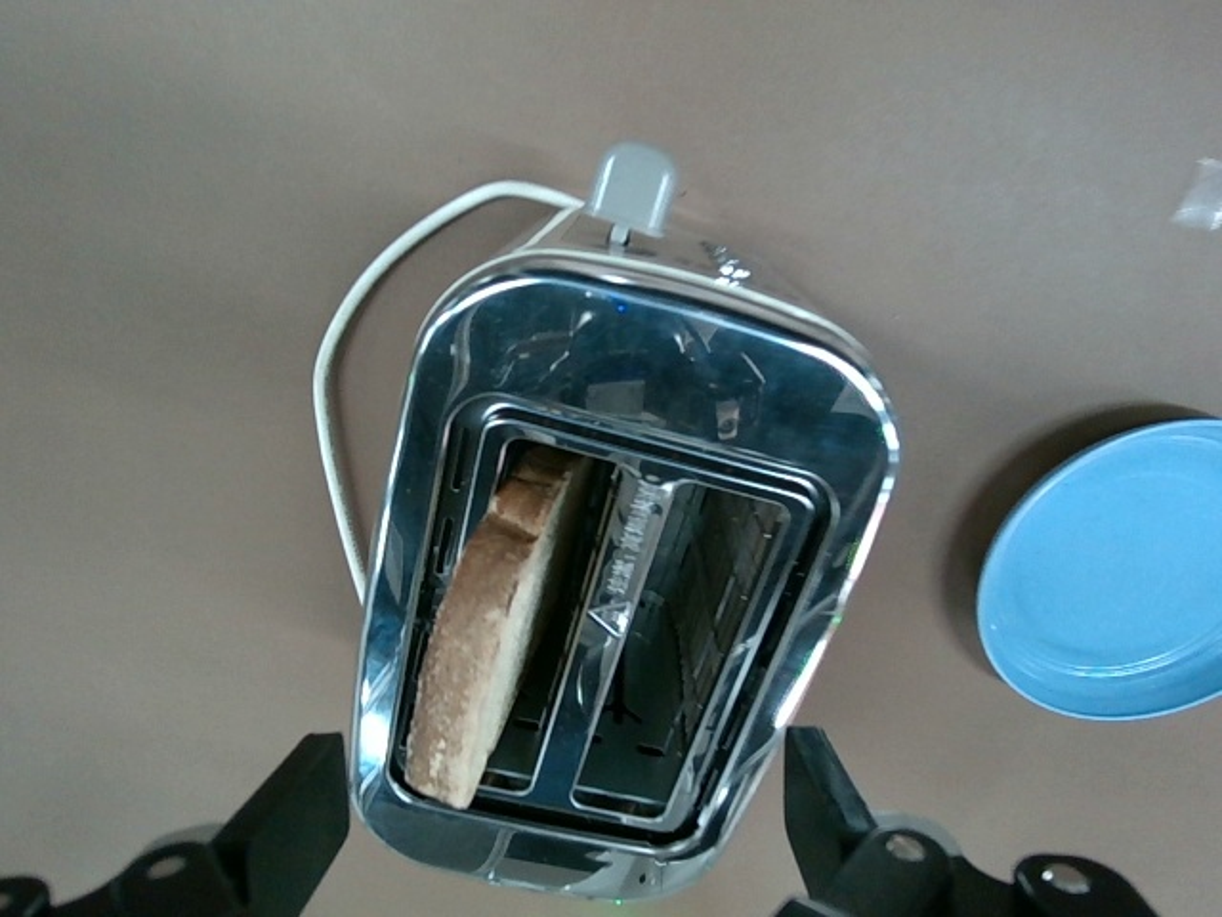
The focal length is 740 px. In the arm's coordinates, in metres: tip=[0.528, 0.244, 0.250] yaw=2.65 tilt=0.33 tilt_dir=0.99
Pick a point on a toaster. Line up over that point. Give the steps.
Toaster: pixel (621, 342)
Spot straight below the gripper: (590, 562)
Gap right in the picture ≈ 0.011 m
Gap up in the picture ≈ 0.072 m
Picture right, in the arm's axes = (cos(yaw), sin(yaw)) = (cos(2.65), sin(2.65)) = (-0.882, 0.472)
Picture up, in the arm's axes = (-sin(yaw), cos(yaw)) = (-0.472, -0.882)
Move = gap right × picture right + gap up × picture up = 0.011 × (-0.882, 0.472) + 0.072 × (-0.472, -0.882) = (-0.044, -0.058) m
Goal = tip + move = (0.528, 0.244) + (-0.044, -0.058) = (0.484, 0.186) m
Length of the move = √((-0.044)² + (-0.058)²) = 0.073 m
Already lined up (within 0.02 m)? 0.073 ≥ 0.02, so no
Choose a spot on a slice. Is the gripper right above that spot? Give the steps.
Slice: pixel (482, 640)
Spot straight below the gripper: (590, 562)
Gap right in the picture ≈ -0.026 m
Gap up in the picture ≈ 0.002 m
Picture right, in the arm's axes = (cos(yaw), sin(yaw)) = (cos(2.65), sin(2.65)) = (-0.882, 0.472)
Picture up, in the arm's axes = (-sin(yaw), cos(yaw)) = (-0.472, -0.882)
Move = gap right × picture right + gap up × picture up = -0.026 × (-0.882, 0.472) + 0.002 × (-0.472, -0.882) = (0.022, -0.014) m
Goal = tip + move = (0.528, 0.244) + (0.022, -0.014) = (0.550, 0.230) m
Length of the move = √(0.022² + (-0.014)²) = 0.026 m
Lined up (within 0.02 m)? 0.026 ≥ 0.02, so no
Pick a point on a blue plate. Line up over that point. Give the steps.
Blue plate: pixel (1100, 583)
Spot straight below the gripper: (590, 562)
Gap right in the picture ≈ 0.292 m
Gap up in the picture ≈ -0.125 m
Picture right, in the arm's axes = (cos(yaw), sin(yaw)) = (cos(2.65), sin(2.65)) = (-0.882, 0.472)
Picture up, in the arm's axes = (-sin(yaw), cos(yaw)) = (-0.472, -0.882)
Move = gap right × picture right + gap up × picture up = 0.292 × (-0.882, 0.472) + (-0.125) × (-0.472, -0.882) = (-0.199, 0.248) m
Goal = tip + move = (0.528, 0.244) + (-0.199, 0.248) = (0.329, 0.492) m
Length of the move = √((-0.199)² + 0.248²) = 0.318 m
Already lined up (within 0.02 m)? 0.318 ≥ 0.02, so no
